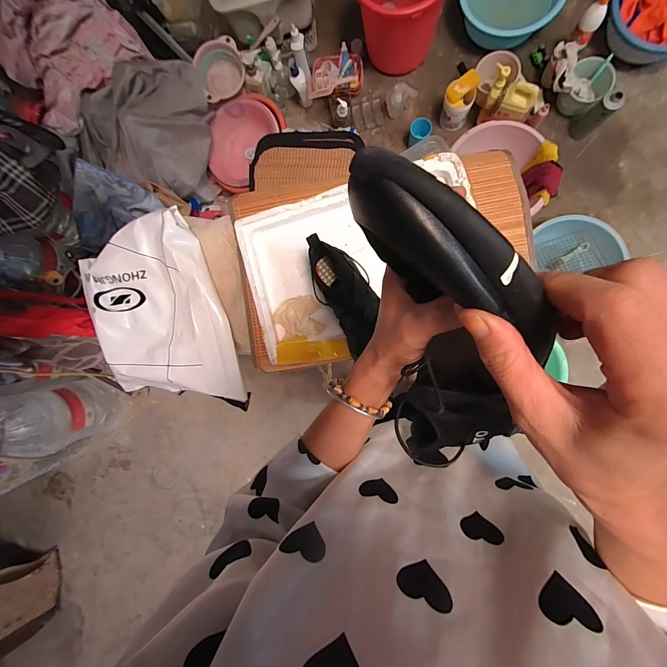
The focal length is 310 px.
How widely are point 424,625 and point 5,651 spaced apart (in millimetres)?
2670

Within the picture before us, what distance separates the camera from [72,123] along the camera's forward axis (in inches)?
43.66

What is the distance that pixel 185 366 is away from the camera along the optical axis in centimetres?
65.4

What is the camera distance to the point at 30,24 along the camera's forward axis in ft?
3.738

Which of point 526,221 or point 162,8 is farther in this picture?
point 162,8

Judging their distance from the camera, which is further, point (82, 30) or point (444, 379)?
point (82, 30)

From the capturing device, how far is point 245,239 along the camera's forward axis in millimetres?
615

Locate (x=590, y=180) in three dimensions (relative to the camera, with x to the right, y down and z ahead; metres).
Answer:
(1.013, -0.603, 1.206)

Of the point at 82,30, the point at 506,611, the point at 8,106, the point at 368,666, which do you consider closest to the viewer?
the point at 368,666

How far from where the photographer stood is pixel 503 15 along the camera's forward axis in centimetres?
121.8

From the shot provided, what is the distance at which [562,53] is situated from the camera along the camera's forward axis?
1.103 m

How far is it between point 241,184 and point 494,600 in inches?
53.18

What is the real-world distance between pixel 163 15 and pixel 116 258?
1367 millimetres

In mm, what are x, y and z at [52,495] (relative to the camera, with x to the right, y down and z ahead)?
(-1516, 876, 1654)

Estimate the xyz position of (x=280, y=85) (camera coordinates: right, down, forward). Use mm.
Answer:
(-223, -1047, 1291)

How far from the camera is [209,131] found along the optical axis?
3.862 ft

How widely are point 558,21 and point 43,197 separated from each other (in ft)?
6.268

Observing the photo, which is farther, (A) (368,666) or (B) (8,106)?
(B) (8,106)

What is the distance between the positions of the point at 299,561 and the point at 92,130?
153.8 centimetres

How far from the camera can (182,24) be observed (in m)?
1.323

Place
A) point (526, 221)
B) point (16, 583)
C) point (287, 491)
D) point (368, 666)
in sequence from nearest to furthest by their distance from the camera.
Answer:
1. point (368, 666)
2. point (287, 491)
3. point (526, 221)
4. point (16, 583)

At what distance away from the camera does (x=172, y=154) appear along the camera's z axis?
1118 mm

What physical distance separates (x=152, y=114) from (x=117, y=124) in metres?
0.131
